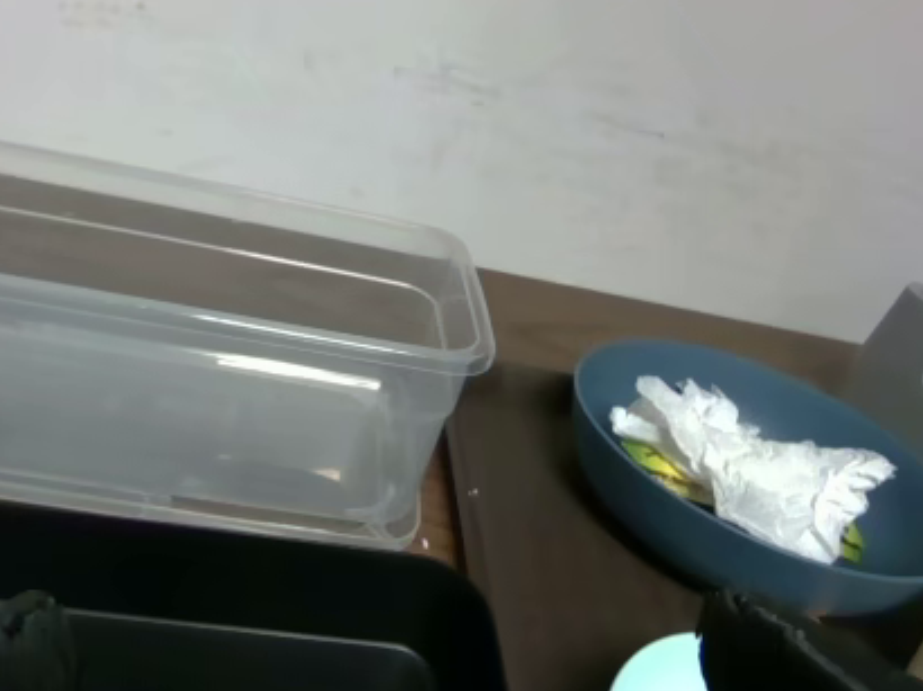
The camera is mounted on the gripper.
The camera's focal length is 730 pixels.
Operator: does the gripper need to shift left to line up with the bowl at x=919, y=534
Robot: No
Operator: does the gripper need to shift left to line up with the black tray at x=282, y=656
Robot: Yes
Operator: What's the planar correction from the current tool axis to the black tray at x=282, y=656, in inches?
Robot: It's 1.4in left and 5.5in down.
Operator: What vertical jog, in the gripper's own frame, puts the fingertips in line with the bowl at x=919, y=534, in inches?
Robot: It's 6.5in down.
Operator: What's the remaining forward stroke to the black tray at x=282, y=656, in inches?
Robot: 4.9in forward.
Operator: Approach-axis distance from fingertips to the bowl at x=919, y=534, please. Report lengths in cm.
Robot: I'd say 22.4cm.
